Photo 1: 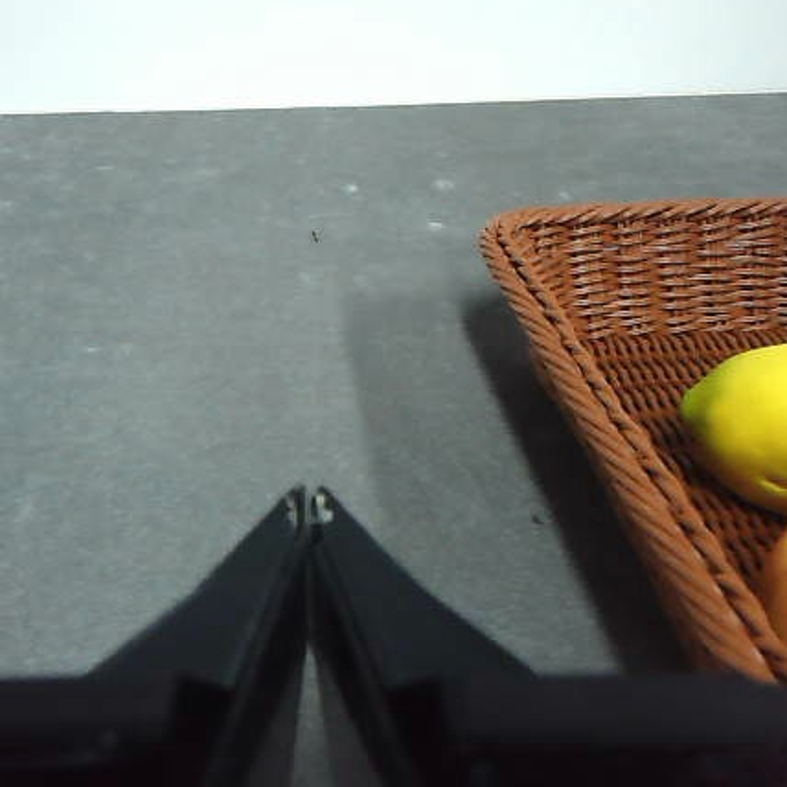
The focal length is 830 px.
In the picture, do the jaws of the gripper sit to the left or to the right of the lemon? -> left
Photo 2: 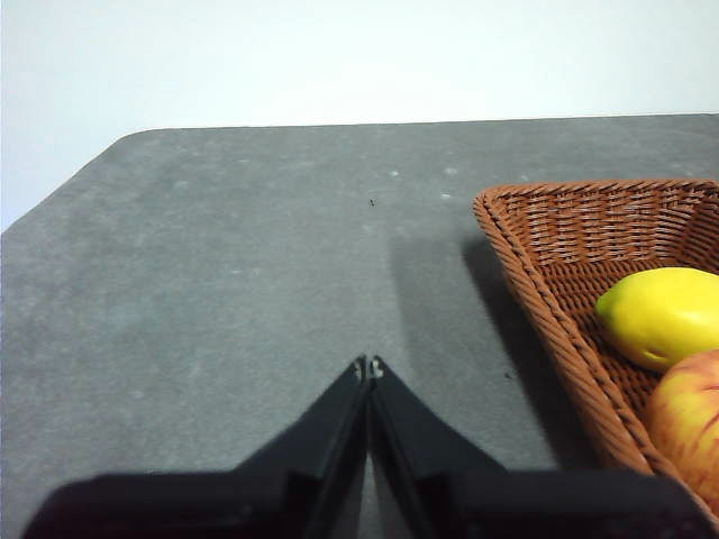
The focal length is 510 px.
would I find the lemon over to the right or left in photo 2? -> right
